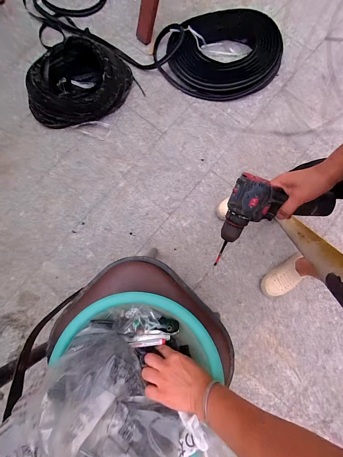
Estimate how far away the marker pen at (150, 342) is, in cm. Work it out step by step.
Edge pixels: (131, 345), (165, 341)
Physical size across the view ≈ 7.2 cm
Size in pixels = sqrt((165 - 131)^2 + (345 - 341)^2) = 34 px
Focal length ≈ 220 px
Depth = focal length * physical size / size in pixels = 220 * 7.2 / 34 = 46.6 cm
